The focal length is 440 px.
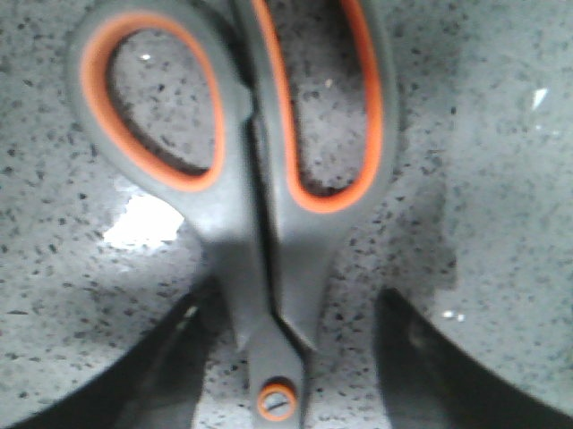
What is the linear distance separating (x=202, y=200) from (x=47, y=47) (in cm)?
5.6

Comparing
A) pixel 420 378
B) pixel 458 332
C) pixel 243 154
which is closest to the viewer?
pixel 420 378

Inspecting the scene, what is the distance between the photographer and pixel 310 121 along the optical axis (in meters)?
0.117

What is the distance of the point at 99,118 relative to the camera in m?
0.107

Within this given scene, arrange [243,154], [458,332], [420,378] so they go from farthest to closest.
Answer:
[458,332]
[243,154]
[420,378]

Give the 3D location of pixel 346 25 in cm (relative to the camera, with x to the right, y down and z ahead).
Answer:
(1.5, -4.6, 11.3)

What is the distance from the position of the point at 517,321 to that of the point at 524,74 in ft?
0.232

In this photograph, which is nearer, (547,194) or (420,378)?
(420,378)

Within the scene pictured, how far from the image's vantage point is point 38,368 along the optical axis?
127mm

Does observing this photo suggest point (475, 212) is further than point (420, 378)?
Yes

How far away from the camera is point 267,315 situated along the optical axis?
11.8 centimetres

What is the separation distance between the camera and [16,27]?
0.368 feet

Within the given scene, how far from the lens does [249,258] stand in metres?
0.114

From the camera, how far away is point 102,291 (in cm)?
12.4

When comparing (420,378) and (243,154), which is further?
(243,154)

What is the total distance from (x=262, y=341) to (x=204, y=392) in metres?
0.027

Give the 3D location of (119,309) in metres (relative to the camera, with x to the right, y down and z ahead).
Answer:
(-0.048, 0.030, 0.125)

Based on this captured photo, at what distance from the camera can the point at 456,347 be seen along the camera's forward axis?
85 millimetres

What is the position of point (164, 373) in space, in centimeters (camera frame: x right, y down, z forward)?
(-2.3, 3.1, 8.1)

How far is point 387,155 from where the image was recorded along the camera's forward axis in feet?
0.360

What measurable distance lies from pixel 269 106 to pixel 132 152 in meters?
0.036

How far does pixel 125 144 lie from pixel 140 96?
0.049 ft

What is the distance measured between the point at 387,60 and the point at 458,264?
6.1 cm
